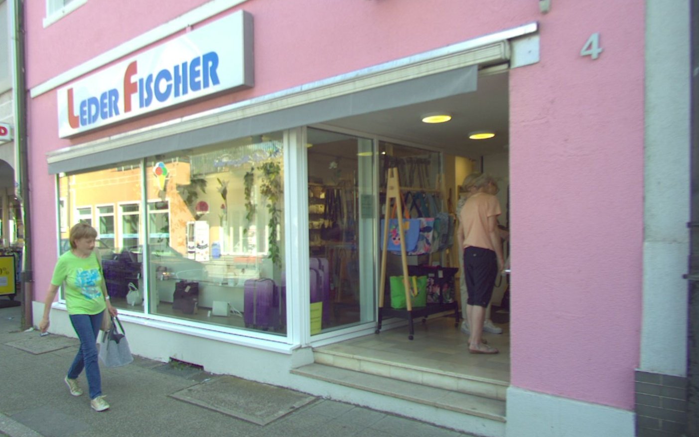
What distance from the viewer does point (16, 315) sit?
9.38 meters

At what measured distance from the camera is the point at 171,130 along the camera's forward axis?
5.47 meters

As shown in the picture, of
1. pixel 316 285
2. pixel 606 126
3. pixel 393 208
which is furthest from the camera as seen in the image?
pixel 393 208

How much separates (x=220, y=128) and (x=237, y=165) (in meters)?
1.58

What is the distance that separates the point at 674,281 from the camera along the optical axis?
294cm

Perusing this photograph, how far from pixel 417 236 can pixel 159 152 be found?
308 cm

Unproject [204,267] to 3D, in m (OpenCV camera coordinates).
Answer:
(-2.02, 0.66, 6.73)

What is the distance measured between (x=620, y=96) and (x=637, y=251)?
2.94 feet

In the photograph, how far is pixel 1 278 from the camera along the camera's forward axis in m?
10.5

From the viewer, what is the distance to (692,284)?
115 inches

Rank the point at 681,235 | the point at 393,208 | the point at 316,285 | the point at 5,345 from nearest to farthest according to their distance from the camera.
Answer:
the point at 681,235, the point at 316,285, the point at 393,208, the point at 5,345

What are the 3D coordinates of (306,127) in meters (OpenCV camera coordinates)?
(-0.42, -0.83, 4.69)

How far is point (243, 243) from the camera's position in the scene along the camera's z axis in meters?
6.31

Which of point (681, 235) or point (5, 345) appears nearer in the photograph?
point (681, 235)

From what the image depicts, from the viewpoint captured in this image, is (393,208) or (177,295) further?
(177,295)

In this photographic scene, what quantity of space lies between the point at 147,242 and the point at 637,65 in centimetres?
655

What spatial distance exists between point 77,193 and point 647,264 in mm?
7667

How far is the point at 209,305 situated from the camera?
21.9 feet

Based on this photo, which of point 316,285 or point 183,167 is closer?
point 316,285

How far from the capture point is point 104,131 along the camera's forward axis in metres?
6.53

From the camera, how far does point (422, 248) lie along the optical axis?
17.5ft

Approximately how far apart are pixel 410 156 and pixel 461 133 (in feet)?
5.08

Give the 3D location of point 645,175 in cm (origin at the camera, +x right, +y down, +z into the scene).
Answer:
(169, -24, 308)
